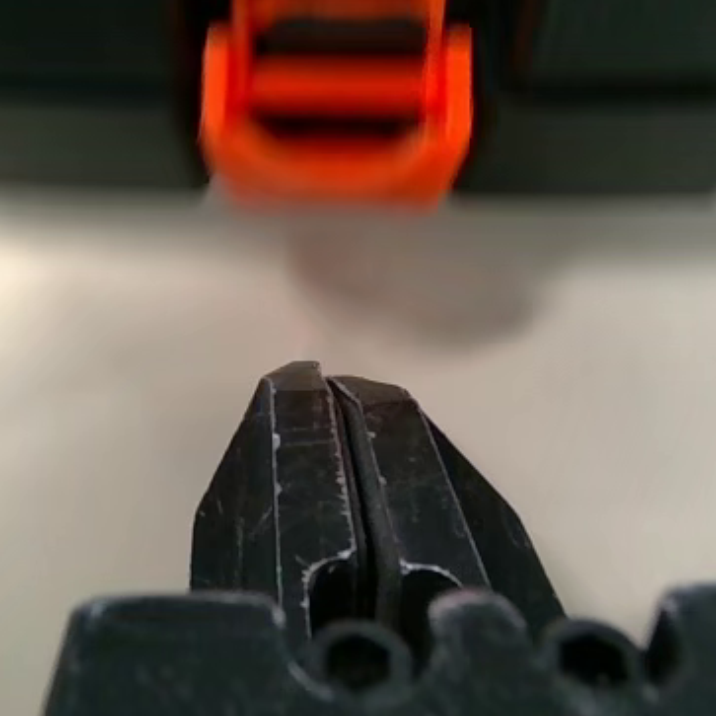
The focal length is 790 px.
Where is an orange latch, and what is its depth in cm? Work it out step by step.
Position in the image: (419, 93)
Opposite edges: (204, 85), (470, 85)
Size in the image = 470 - 204 = 266 px
Real size: about 2.7 cm
Distance from the camera = focal length * real size / size in the image = 790 * 2.7 / 266 = 8.0 cm
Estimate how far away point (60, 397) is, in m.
0.111
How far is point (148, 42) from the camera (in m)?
0.083
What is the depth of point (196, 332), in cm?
11.2
